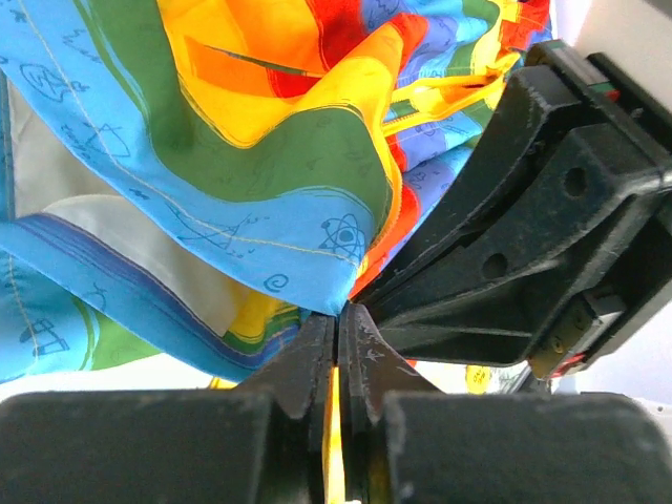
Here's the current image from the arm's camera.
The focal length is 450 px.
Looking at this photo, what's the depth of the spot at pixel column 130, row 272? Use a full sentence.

The depth at the spot at pixel column 130, row 272 is 19.0 cm.

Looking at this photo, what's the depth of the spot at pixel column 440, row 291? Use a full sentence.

The depth at the spot at pixel column 440, row 291 is 14.4 cm.

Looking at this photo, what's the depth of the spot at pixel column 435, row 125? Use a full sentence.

The depth at the spot at pixel column 435, row 125 is 37.9 cm.

